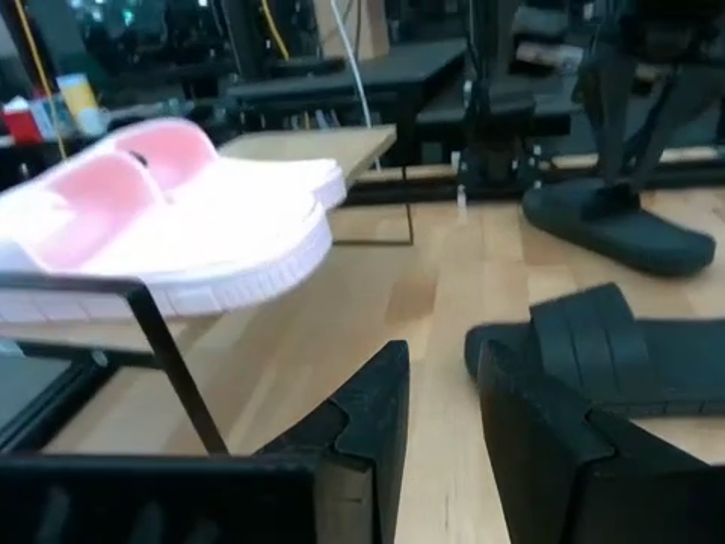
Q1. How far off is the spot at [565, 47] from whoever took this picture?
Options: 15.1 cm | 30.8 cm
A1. 30.8 cm

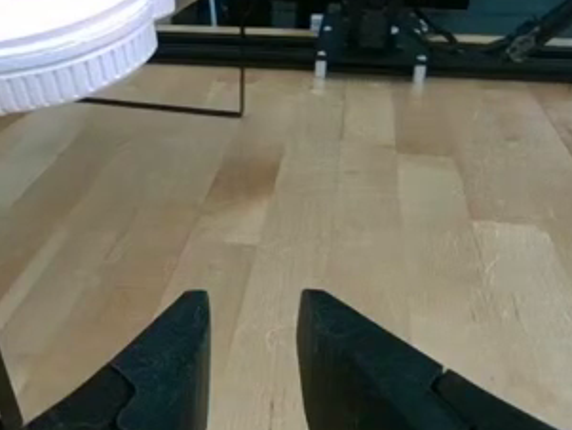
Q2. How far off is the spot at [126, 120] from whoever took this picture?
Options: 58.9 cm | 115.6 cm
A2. 58.9 cm

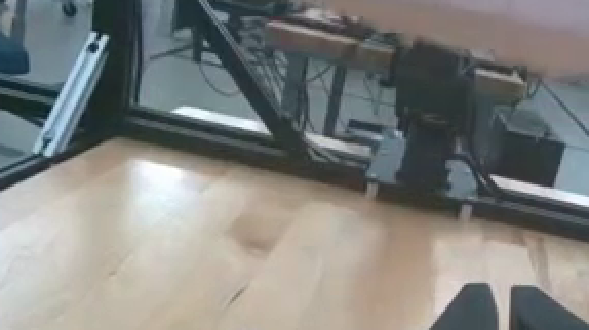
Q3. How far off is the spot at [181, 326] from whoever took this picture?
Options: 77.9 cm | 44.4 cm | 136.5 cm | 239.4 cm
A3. 44.4 cm

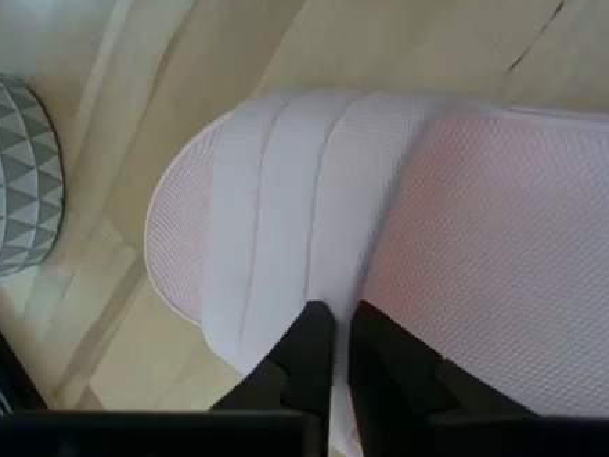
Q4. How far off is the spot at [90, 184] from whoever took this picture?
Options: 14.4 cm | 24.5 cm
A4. 24.5 cm

